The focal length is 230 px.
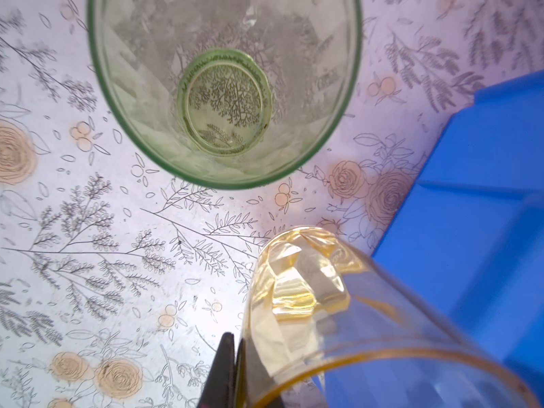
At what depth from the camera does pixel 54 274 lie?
14.9 cm

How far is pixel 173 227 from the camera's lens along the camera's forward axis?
16.3 cm

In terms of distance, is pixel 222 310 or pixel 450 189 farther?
pixel 222 310

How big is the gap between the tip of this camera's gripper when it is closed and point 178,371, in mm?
141

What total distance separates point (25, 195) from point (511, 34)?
0.36 metres

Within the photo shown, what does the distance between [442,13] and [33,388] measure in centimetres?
41.2

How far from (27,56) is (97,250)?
124mm

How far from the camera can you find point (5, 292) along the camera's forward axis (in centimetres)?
14.3

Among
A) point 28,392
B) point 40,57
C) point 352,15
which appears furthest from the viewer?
point 28,392

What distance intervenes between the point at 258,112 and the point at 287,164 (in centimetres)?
9.4

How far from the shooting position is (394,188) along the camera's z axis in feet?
0.65

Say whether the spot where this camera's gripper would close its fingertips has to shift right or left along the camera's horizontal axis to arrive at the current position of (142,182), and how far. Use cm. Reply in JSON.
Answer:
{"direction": "left", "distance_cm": 8.0}

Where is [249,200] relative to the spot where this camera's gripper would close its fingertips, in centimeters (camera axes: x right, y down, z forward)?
(-0.5, -5.7, 8.2)

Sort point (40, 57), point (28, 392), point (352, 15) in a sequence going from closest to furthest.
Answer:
point (352, 15), point (40, 57), point (28, 392)

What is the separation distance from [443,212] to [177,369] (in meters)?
0.23

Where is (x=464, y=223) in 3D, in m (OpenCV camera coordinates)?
(0.103, 0.010, 0.139)

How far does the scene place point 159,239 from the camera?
16.2cm

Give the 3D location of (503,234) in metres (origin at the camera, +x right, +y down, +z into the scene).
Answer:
(0.101, 0.013, 0.117)

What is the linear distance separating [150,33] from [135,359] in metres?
0.23

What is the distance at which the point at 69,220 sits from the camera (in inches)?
5.73

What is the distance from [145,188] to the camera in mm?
154

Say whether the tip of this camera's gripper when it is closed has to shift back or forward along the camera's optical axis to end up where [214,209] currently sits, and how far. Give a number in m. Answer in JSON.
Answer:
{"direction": "forward", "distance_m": 0.077}

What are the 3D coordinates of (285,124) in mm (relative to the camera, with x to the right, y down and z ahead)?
(8, -53, 169)

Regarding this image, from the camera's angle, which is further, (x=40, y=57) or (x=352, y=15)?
(x=40, y=57)

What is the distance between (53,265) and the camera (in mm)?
148

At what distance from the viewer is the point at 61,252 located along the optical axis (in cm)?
14.8

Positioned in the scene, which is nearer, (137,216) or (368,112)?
(137,216)
